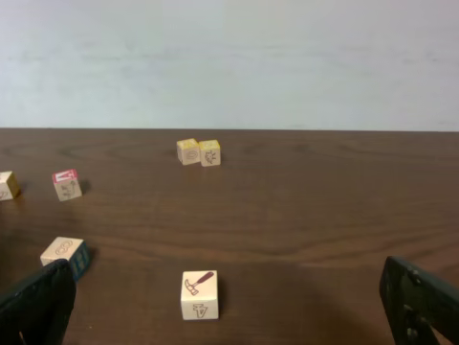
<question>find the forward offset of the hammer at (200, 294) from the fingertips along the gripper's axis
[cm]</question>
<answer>11.5 centimeters</answer>
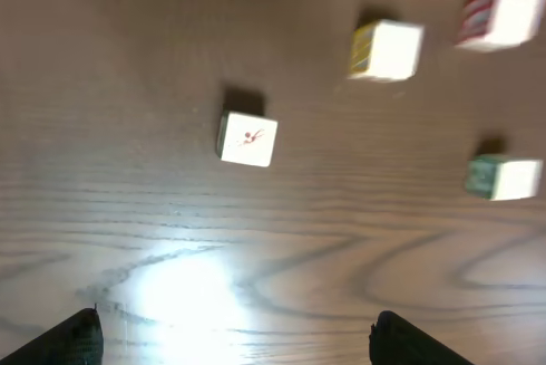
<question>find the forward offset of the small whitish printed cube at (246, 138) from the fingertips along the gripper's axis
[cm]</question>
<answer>14.8 centimeters</answer>
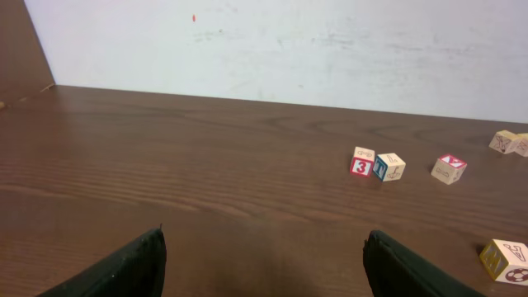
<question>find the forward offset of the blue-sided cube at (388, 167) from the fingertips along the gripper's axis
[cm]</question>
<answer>25.2 centimeters</answer>
